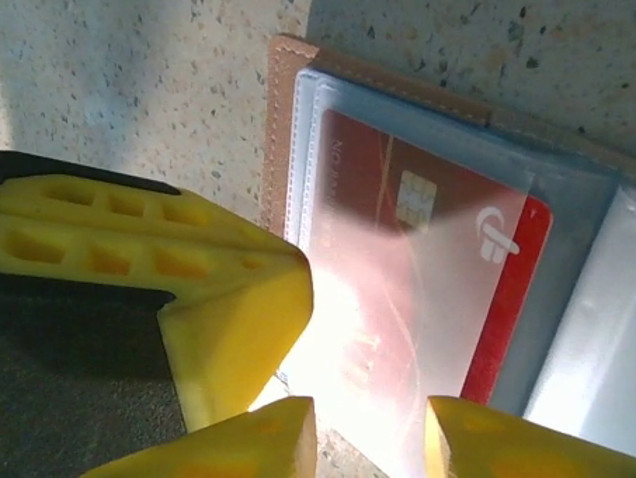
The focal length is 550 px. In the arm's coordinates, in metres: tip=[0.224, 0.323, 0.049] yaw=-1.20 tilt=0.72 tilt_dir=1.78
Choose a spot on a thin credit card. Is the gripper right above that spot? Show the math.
Thin credit card: at (423, 248)
Where the gripper would land: (459, 349)
Offset right in the picture ≈ -0.009 m
Offset up in the picture ≈ 0.020 m
Picture right, in the arm's axes = (cos(yaw), sin(yaw)) = (cos(-1.20), sin(-1.20)) = (0.362, -0.932)
Picture up, in the arm's axes = (-sin(yaw), cos(yaw)) = (0.932, 0.362)
Move = offset right · picture right + offset up · picture up = -0.009 · (0.362, -0.932) + 0.020 · (0.932, 0.362) = (0.015, 0.016) m
New position = tip + move = (0.224, 0.323) + (0.015, 0.016) = (0.239, 0.339) m
Distance to move = √(0.015² + 0.016²) = 0.022 m
Lined up (within 0.02 m)? 0.022 ≥ 0.02, so no
